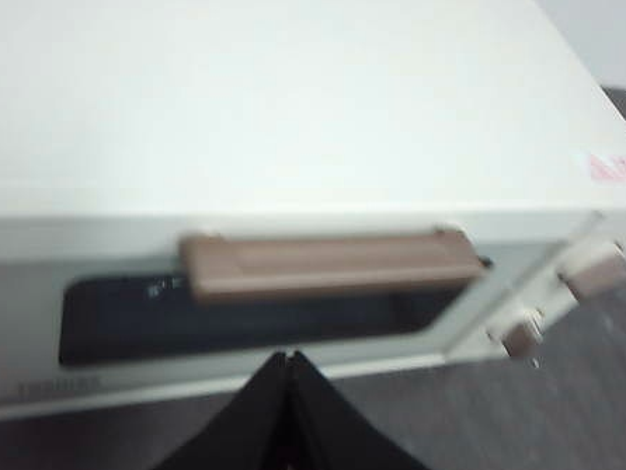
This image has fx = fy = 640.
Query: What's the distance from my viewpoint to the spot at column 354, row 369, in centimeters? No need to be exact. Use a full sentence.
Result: In this image, the depth of the spot at column 354, row 369 is roughly 43 cm.
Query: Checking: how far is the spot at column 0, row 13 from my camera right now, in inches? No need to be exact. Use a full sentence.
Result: The spot at column 0, row 13 is at a depth of 10 in.
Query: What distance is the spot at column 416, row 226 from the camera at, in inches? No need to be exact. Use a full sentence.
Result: The spot at column 416, row 226 lies at roughly 11 in from the camera.
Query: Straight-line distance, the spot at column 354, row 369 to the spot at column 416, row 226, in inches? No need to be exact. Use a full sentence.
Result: The vector from the spot at column 354, row 369 to the spot at column 416, row 226 has a length of 7 in.
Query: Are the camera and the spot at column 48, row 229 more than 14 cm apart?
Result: yes
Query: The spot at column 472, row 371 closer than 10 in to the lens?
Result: no
